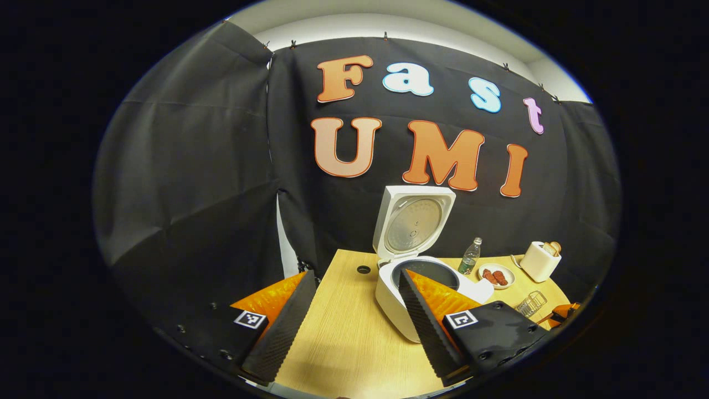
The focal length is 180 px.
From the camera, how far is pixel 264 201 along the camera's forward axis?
0.776 m

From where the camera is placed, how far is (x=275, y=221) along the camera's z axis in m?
0.907

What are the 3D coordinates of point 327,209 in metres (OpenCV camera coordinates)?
(-0.144, 0.039, 0.911)

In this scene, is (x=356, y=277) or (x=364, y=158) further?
(x=364, y=158)

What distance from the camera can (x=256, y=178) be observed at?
689mm

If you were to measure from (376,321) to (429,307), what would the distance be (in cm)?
46.6

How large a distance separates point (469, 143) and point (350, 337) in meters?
0.913

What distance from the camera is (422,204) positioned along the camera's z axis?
441 mm

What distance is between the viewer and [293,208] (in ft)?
3.151

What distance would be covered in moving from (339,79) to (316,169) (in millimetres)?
542

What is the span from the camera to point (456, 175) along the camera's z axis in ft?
2.216

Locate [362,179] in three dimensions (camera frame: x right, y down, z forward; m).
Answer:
(0.036, -0.118, 0.798)

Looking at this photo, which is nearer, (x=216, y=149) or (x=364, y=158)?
(x=216, y=149)

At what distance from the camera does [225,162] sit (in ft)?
1.565

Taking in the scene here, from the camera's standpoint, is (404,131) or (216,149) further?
(404,131)

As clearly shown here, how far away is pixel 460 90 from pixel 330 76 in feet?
2.075

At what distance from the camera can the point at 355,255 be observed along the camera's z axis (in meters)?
0.838

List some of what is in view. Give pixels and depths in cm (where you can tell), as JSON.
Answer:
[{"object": "rice cooker", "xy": [412, 266], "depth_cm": 51.0}, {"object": "tabletop", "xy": [343, 338]}]
